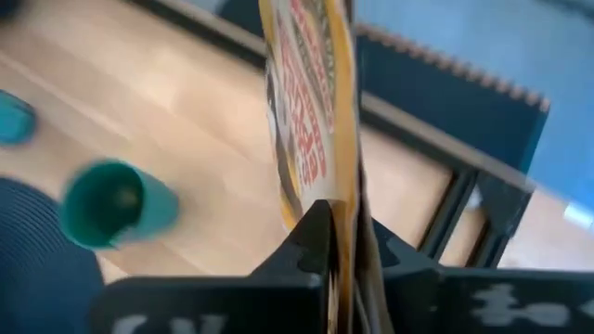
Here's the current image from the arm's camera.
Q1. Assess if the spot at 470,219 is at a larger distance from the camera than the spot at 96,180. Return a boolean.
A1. True

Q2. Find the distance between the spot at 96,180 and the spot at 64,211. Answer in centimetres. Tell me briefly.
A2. About 3.8 cm apart.

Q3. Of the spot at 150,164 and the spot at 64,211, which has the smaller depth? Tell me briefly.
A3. Should be the spot at 64,211.

